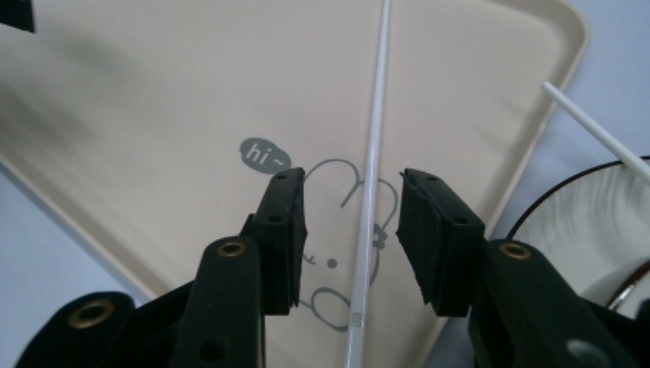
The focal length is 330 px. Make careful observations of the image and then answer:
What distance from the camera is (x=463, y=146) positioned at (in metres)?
0.174

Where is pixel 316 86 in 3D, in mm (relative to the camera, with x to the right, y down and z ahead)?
(-5, -58, 200)

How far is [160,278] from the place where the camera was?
0.156 metres

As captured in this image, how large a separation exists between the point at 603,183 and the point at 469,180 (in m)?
0.051

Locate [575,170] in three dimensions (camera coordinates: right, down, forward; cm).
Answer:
(12.6, -0.6, 16.5)

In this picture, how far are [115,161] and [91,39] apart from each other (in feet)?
0.369

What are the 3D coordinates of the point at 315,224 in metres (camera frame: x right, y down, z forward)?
(-0.005, 0.020, 0.162)

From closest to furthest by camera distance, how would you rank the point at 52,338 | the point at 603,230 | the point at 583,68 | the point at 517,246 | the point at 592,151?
1. the point at 52,338
2. the point at 517,246
3. the point at 603,230
4. the point at 592,151
5. the point at 583,68

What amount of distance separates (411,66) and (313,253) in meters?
0.127

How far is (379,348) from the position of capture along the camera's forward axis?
135 millimetres

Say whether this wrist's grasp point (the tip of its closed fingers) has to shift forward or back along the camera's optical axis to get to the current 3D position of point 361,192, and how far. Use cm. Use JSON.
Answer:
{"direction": "forward", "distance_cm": 5.5}

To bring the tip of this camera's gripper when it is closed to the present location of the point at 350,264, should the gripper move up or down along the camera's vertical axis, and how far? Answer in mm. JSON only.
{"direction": "down", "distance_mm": 30}

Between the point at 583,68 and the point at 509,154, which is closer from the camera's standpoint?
the point at 509,154

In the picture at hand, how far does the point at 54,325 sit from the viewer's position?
0.052 metres

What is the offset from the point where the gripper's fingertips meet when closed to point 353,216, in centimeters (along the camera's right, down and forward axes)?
(0.5, 0.9, 4.9)

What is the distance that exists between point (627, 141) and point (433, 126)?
0.323 ft

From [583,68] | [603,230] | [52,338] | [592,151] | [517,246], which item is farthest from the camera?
[583,68]

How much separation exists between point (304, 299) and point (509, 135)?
13.4cm

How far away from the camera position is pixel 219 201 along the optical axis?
171 millimetres

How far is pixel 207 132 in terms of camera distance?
19.1 cm

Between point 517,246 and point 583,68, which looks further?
point 583,68

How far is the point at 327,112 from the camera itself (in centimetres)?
19.0

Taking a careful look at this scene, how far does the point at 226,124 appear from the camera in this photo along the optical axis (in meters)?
0.193

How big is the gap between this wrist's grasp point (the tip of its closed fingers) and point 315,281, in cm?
5.4

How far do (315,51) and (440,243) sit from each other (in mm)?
171

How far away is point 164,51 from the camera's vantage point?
224 mm
